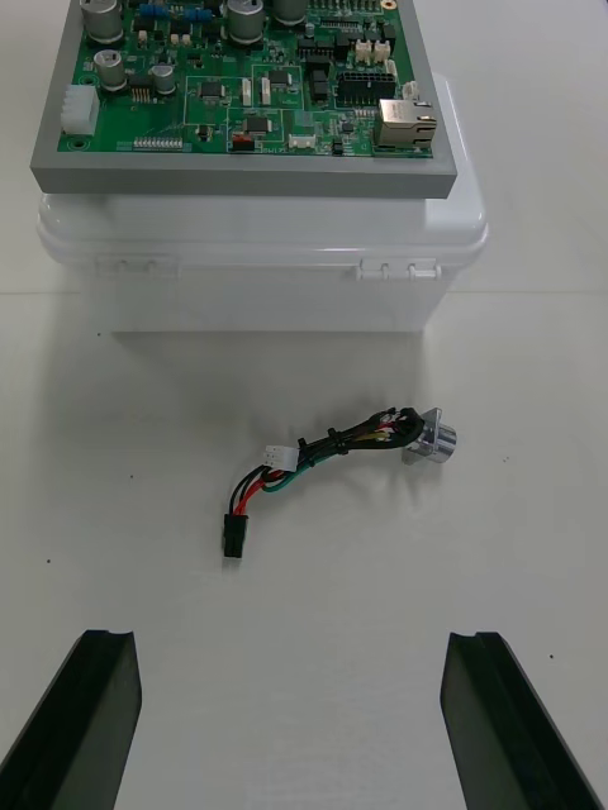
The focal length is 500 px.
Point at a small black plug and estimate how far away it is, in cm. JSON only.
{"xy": [234, 529], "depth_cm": 30.2}
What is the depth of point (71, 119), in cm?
21.2
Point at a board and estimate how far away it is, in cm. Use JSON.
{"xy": [291, 119], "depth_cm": 23.7}
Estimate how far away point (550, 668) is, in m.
0.289
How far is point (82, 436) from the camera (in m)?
0.328
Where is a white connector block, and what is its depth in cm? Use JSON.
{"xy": [81, 108], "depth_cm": 21.3}
